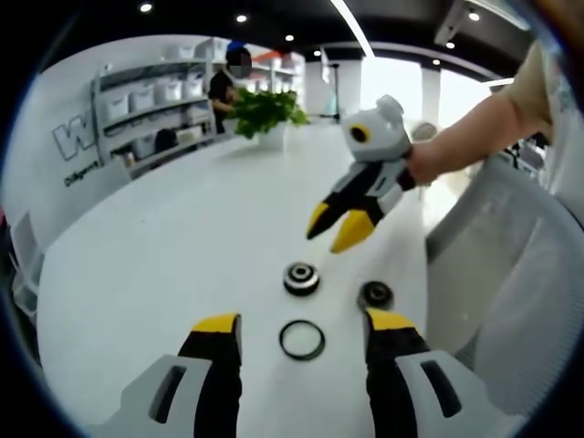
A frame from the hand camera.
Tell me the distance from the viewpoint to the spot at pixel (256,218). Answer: 363 millimetres
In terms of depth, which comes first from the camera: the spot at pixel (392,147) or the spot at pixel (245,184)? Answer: the spot at pixel (392,147)
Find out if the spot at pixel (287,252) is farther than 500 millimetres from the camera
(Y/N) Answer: N
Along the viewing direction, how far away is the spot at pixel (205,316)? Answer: 194 millimetres
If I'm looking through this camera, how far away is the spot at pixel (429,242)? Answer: 291 millimetres
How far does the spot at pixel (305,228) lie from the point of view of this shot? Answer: 332 millimetres
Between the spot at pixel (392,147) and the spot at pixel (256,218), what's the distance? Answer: 265 millimetres
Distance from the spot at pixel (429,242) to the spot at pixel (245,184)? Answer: 459 millimetres
